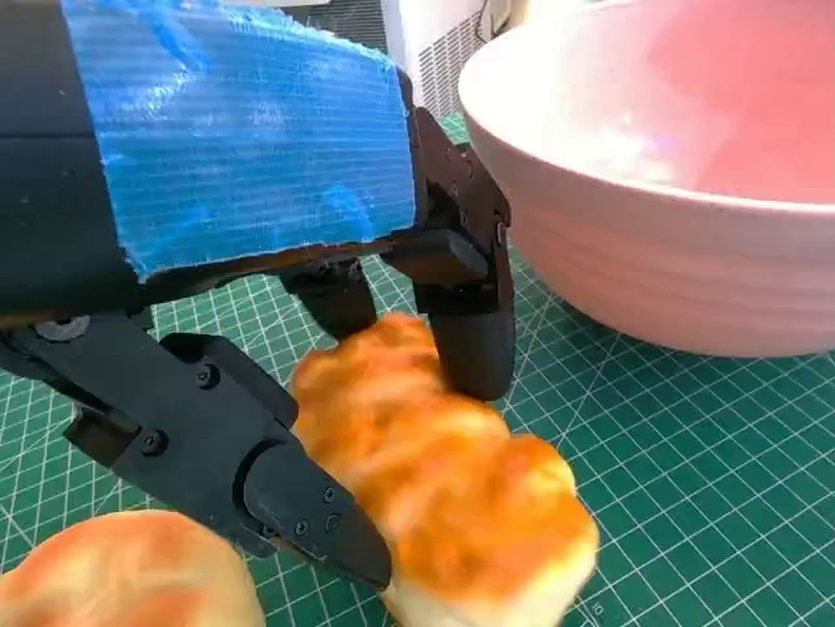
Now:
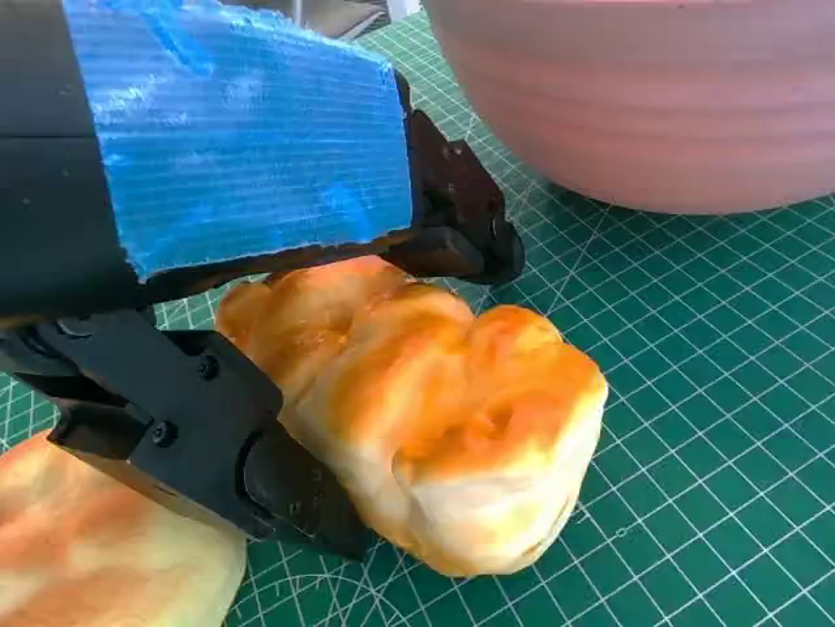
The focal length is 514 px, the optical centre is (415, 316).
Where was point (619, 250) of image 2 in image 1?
[631, 374]
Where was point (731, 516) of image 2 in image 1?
out of view
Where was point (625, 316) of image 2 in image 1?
[639, 442]
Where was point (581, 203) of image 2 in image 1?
[595, 325]
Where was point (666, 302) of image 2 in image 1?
[677, 430]
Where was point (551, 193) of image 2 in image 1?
[566, 311]
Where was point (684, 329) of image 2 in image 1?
[694, 460]
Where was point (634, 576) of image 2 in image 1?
out of view
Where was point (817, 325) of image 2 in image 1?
[816, 467]
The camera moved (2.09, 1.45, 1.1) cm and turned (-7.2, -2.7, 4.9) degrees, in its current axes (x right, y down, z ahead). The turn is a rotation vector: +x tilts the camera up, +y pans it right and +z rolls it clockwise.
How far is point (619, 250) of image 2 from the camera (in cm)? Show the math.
Same point in image 1: (631, 374)
Lens distortion: small
Without the rotation = (631, 374) rotated by (7.2, 2.7, -4.9) degrees = (661, 290)
Parallax in x = 661 - 619 = 42 px
Pixels from centre = 661 - 415 = 246 px
Depth = (focal length · move right - pixels from centre · move ahead) / parallax = (514 · 2.09 - 246 · 1.1) / 42 = (1074.26 - 270.6) / 42 = 803.66 / 42 = 19.1 cm
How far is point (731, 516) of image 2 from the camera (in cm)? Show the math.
Same point in image 1: out of view, so can't triangulate
Depth by eye ≈ 12.5 cm
